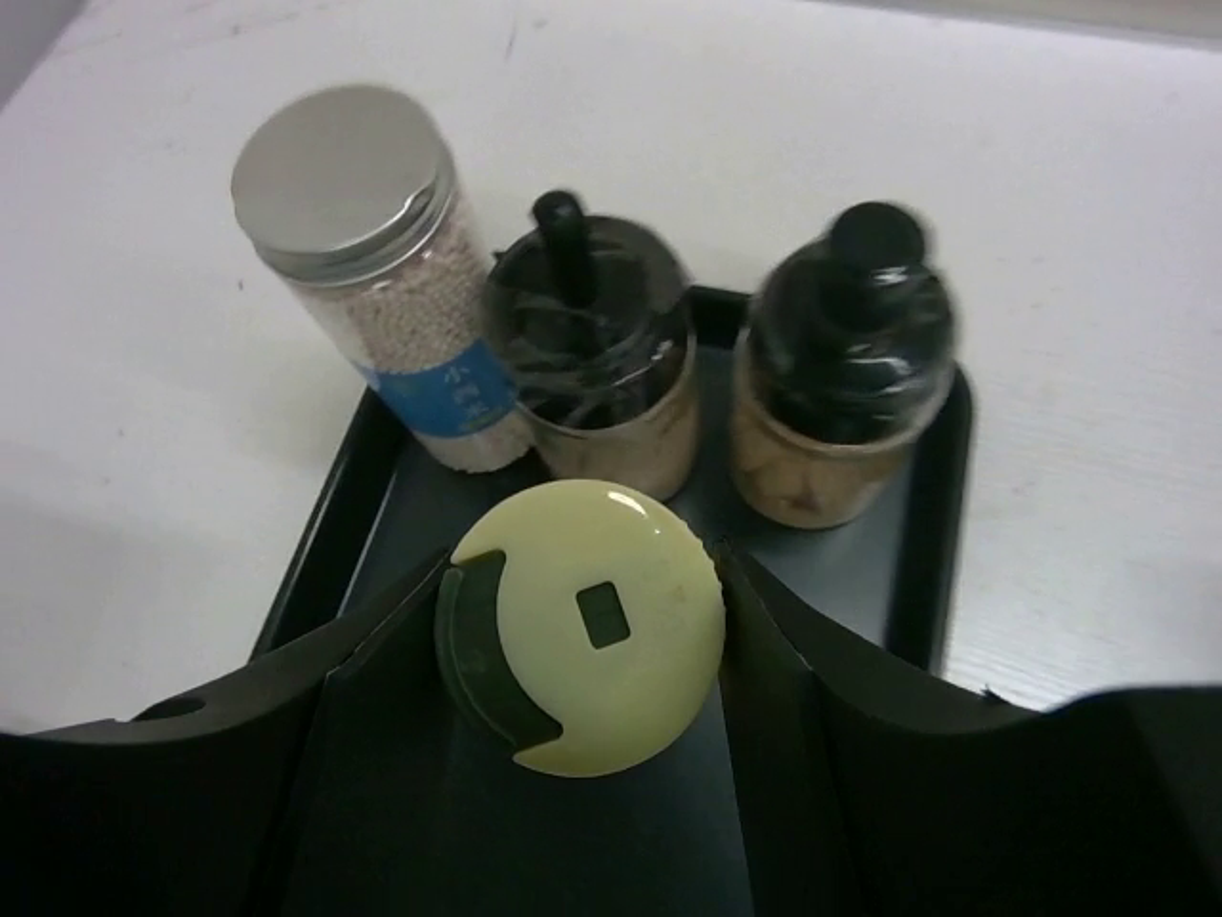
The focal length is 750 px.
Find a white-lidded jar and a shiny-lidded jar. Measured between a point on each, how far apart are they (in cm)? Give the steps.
White-lidded jar: pixel (350, 205), depth ≈ 18.8 cm
Shiny-lidded jar: pixel (846, 344), depth ≈ 19.9 cm
Offset in the image plane ≈ 13.2 cm
Depth offset = 19.9 - 18.8 = 1.1 cm
Total distance = √(offset in the image plane² + depth offset²) = √(13.2² + 1.1²) = 13.2 cm
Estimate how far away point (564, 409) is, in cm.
21.8
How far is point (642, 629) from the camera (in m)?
0.114
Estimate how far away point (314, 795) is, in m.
0.071
